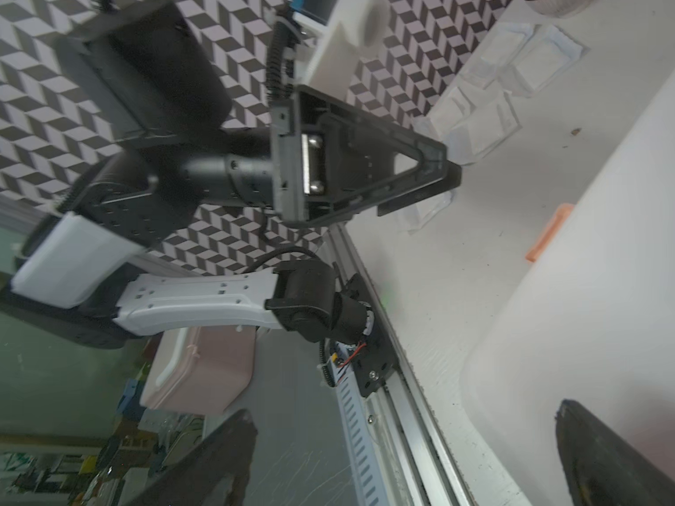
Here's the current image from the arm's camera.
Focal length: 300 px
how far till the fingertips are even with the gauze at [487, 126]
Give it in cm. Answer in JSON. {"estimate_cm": 41.2}
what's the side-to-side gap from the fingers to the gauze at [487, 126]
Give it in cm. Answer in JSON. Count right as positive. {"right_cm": 15.2}
